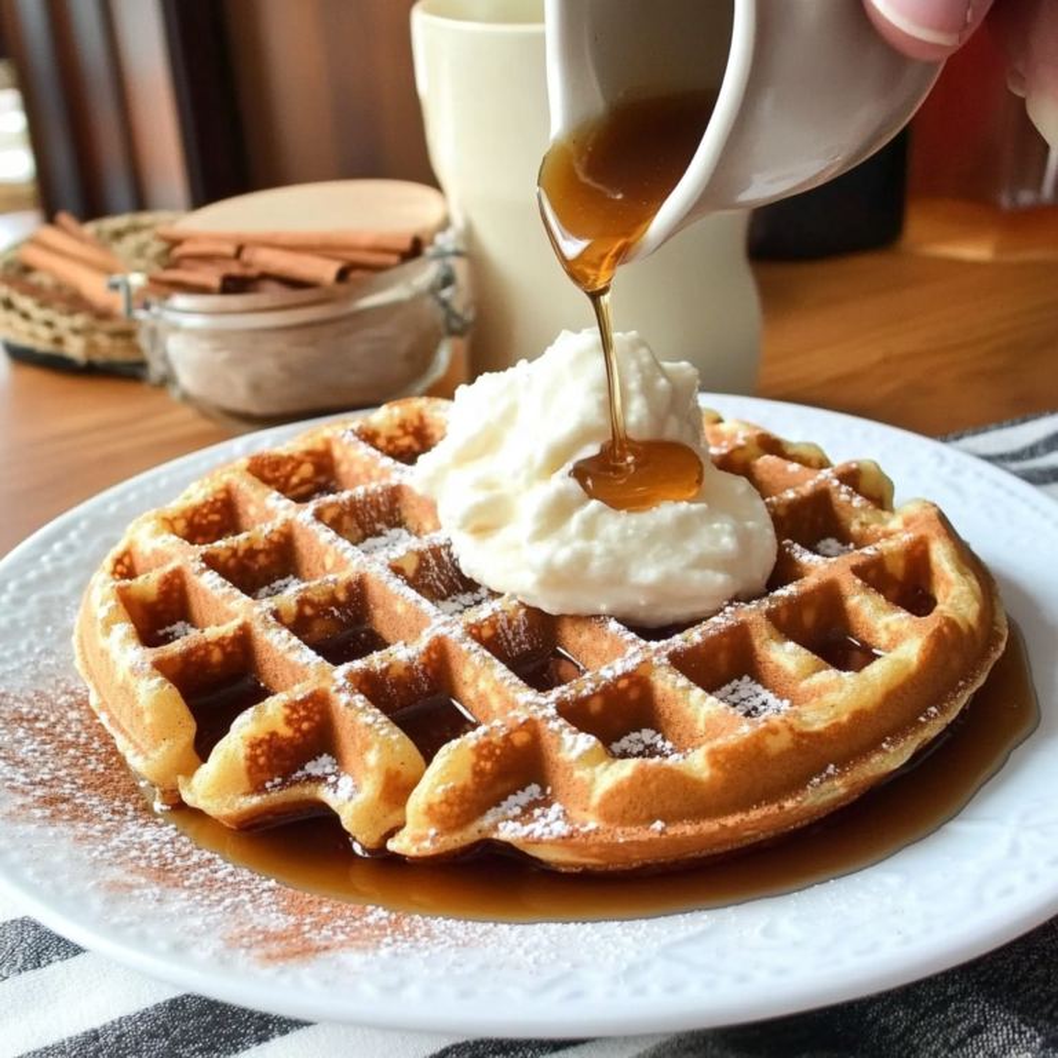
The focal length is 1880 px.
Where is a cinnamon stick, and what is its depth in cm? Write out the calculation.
Position in the image: (307, 239)
Endpoints: (156, 233), (420, 244)
Size in pixels = √((420 - 156)² + (244 - 233)²) = 264 px
Actual size ≈ 7.6 cm
Distance = focal length · actual size / size in pixels = 1880 · 7.6 / 264 = 54.1 cm
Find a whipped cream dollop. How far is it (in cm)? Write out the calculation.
Position in the image: (575, 528)
Endpoints: (451, 418), (765, 580)
Size in pixels = √((765 - 451)² + (580 - 418)²) = 353 px
Actual size ≈ 7.1 cm
Distance = focal length · actual size / size in pixels = 1880 · 7.1 / 353 = 37.8 cm
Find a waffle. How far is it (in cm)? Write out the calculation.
Position in the image: (503, 688)
Endpoints: (76, 646), (985, 674)
Size in pixels = √((985 - 76)² + (674 - 646)²) = 909 px
Actual size ≈ 17.7 cm
Distance = focal length · actual size / size in pixels = 1880 · 17.7 / 909 = 36.6 cm
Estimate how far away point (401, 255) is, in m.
0.53
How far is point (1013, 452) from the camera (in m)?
0.49
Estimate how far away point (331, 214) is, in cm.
57.8
